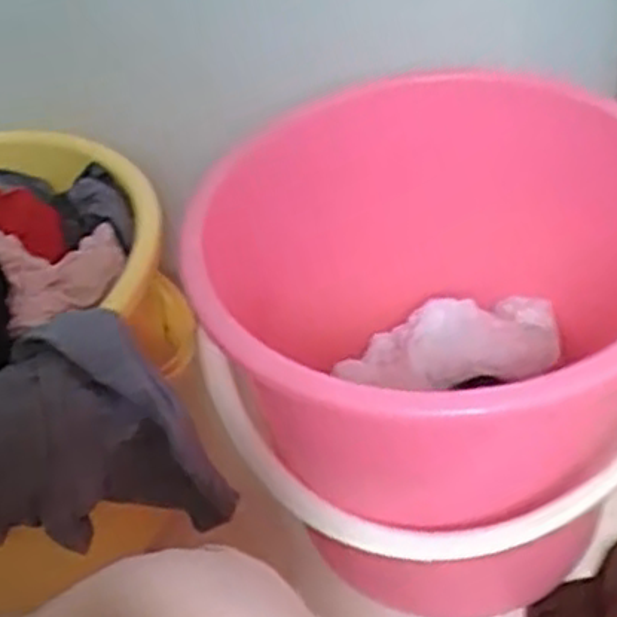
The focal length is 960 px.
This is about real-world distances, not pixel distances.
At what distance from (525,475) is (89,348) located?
0.289 meters

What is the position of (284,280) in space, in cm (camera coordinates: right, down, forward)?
(-2.2, -2.6, 87.2)

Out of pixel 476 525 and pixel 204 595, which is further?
pixel 476 525

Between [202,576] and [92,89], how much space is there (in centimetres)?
45.0

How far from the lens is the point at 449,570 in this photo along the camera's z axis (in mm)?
777

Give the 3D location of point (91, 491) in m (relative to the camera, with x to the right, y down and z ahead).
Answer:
(-0.141, 0.119, 0.627)

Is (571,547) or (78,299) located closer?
(78,299)

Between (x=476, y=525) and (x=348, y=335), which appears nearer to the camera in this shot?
(x=476, y=525)

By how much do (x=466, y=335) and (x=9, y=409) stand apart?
1.248 feet

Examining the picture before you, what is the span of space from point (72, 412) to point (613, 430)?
13.23 inches

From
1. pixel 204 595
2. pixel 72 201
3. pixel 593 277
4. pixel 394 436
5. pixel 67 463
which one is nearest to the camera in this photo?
pixel 204 595

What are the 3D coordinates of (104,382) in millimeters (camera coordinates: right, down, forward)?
(-131, 48, 617)

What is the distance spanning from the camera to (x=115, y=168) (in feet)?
2.374

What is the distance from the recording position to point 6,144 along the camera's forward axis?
2.626 feet

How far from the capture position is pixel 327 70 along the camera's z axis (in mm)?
793

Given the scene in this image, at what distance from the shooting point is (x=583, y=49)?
3.092 ft

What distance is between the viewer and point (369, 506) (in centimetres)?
66.1

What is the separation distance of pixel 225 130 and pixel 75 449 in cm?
32.3

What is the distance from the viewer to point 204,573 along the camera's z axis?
0.352 m

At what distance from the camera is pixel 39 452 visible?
0.594 metres

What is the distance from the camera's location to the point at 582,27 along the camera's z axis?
918 millimetres

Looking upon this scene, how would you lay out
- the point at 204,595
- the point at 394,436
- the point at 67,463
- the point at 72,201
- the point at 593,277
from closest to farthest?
the point at 204,595 < the point at 394,436 < the point at 67,463 < the point at 72,201 < the point at 593,277

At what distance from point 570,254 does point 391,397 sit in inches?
15.39
